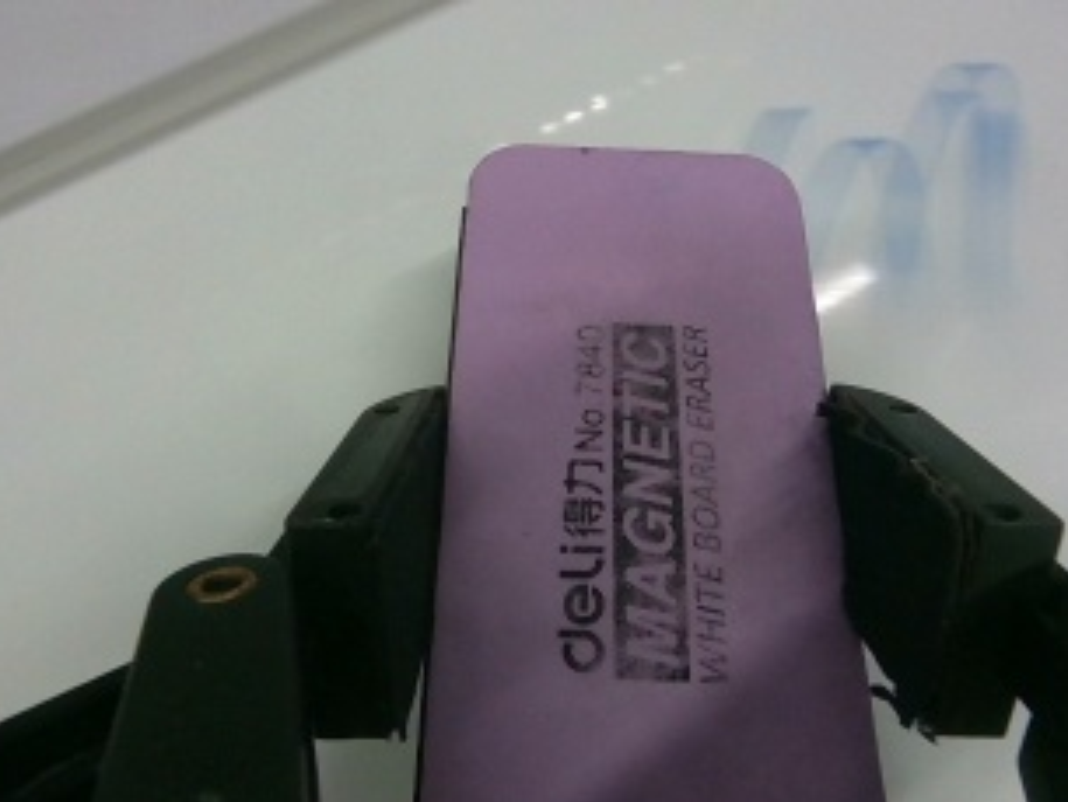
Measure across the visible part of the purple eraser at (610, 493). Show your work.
Actual size ≈ 4.3 cm
Opposite edges: (446, 493), (831, 493)
Size in pixels = 831 − 446 = 385 px
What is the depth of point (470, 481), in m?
0.085
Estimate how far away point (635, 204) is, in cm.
10.1
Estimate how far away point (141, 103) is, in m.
0.170
